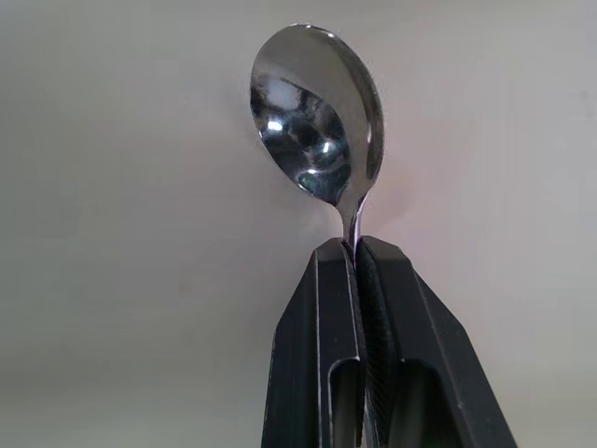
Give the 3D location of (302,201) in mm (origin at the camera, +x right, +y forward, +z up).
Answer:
(2, 115, 7)

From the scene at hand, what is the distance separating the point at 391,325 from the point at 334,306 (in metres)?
0.01

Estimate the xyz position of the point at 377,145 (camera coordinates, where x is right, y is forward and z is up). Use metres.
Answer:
(0.020, 0.088, 0.019)

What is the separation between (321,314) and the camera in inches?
2.55

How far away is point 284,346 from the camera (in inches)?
2.47

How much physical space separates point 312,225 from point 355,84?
4.2 cm

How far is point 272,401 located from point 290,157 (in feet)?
0.23

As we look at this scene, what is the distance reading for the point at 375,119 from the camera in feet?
0.29

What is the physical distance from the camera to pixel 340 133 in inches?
3.84

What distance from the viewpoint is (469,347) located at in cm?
6.2

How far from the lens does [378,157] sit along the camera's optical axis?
3.44 inches

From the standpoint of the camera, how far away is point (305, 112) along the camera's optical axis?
0.10 metres

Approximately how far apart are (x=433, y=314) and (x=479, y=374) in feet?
0.04

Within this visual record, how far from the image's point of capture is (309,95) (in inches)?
3.99

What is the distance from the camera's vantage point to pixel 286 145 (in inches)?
4.29

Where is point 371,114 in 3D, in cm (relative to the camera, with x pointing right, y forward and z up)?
(1.9, 8.8, 2.7)
